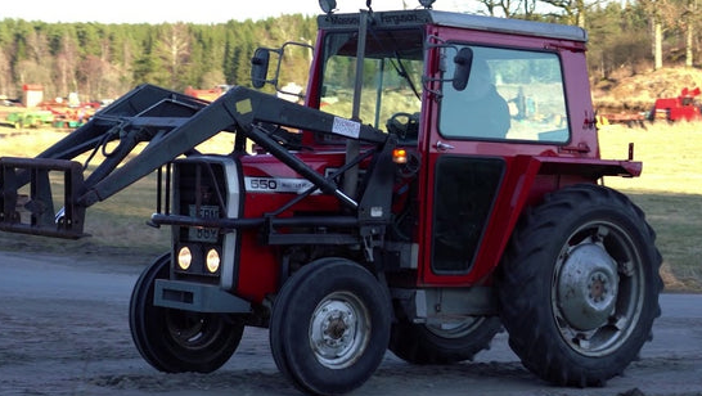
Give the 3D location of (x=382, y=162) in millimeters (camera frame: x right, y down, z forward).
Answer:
(213, -239, 8081)

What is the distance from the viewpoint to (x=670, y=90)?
59850 millimetres

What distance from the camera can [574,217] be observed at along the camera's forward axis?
27.4 ft

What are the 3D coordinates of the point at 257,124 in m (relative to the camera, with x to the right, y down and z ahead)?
(-0.61, -0.48, 7.83)

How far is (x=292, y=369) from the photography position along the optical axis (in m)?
7.36

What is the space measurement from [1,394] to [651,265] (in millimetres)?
4690

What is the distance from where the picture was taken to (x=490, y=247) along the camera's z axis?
8440 mm

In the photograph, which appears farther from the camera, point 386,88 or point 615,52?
point 615,52

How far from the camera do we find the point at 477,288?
8578 mm

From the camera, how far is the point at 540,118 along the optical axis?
875cm

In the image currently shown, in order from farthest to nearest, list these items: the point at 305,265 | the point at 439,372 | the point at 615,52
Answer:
1. the point at 615,52
2. the point at 439,372
3. the point at 305,265

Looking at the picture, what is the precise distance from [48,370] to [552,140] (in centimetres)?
397

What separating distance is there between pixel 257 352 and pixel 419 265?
2121 mm

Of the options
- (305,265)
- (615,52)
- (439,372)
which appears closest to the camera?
(305,265)

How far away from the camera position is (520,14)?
4402 cm

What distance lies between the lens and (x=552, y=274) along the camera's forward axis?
8.31 metres

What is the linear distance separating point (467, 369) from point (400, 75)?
7.91 feet

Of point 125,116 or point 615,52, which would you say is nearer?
point 125,116

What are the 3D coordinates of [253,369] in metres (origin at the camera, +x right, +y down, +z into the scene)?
(-0.71, 1.26, 8.84)

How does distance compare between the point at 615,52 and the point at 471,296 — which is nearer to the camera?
the point at 471,296

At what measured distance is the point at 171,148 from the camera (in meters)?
7.20

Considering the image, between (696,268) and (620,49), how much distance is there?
53394 mm

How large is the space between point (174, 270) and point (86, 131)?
1.09m
